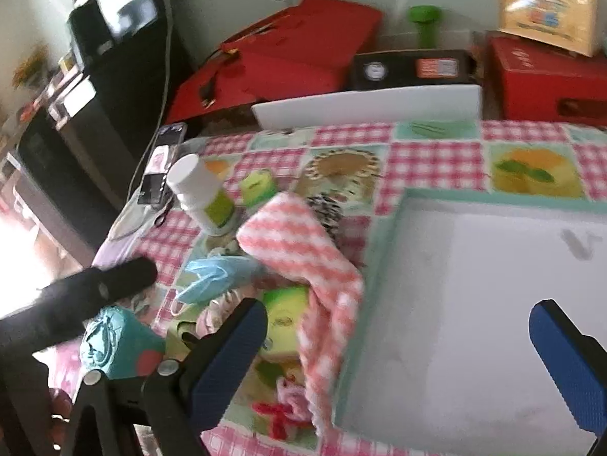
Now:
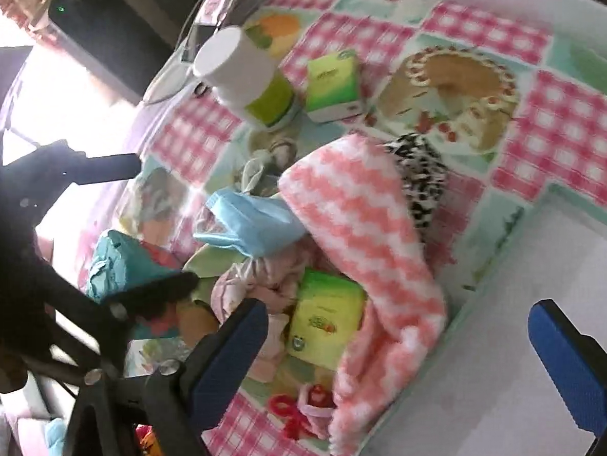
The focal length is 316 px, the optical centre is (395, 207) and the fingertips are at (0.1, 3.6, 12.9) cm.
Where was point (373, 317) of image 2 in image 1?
[315, 299]
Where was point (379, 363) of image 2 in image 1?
[329, 328]
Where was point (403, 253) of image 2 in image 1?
[321, 243]
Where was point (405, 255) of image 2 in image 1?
[323, 244]
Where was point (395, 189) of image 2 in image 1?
[308, 212]
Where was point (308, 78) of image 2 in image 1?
[242, 193]
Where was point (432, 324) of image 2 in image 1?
[355, 287]
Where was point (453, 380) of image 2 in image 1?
[391, 339]
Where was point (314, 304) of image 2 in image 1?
[273, 311]
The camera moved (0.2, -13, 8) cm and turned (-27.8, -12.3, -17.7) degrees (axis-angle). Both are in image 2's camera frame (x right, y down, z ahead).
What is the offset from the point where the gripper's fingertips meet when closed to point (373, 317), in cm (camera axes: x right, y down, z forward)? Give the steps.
Match in image 1: (315, 299)
Lens distortion: small
Corrected for the turn = (315, 299) rotated by (27.8, 12.3, 17.7) degrees = (385, 126)
Disparity in y = 126 - 317 = -191 px
Pixels from centre = 126 - 207 = -81 px
Depth = (focal length · move down - pixels from centre · move ahead) / disparity = (316 · (-13) - (-81) · 8) / (-191) = (-4108 - (-648)) / (-191) = -3460 / (-191) = 18.1 cm
Right of the camera ≈ -1.3 cm
Down from the camera ≈ 6.5 cm
From the fingertips = (right, down, depth) - fingertips = (-1.3, 6.5, 18.1) - (0.1, 3.6, 12.9) = (-1.4, 2.9, 5.2) cm
Between the fingers? no
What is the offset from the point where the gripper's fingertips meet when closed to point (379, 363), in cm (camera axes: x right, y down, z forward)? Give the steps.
Match in image 1: (329, 328)
Lens distortion: noticeable, but triangulation still works here
Corrected for the turn = (329, 328) rotated by (27.8, 12.3, 17.7) degrees = (391, 156)
Disparity in y = 156 - 363 = -207 px
Pixels from centre = 156 - 207 = -51 px
Depth = (focal length · move down - pixels from centre · move ahead) / disparity = (316 · (-13) - (-51) · 8) / (-207) = (-4108 - (-408)) / (-207) = -3700 / (-207) = 17.9 cm
Right of the camera ≈ -1.0 cm
Down from the camera ≈ 9.6 cm
From the fingertips = (right, down, depth) - fingertips = (-1.0, 9.6, 17.9) - (0.1, 3.6, 12.9) = (-1.1, 6.0, 5.0) cm
Between the fingers? no
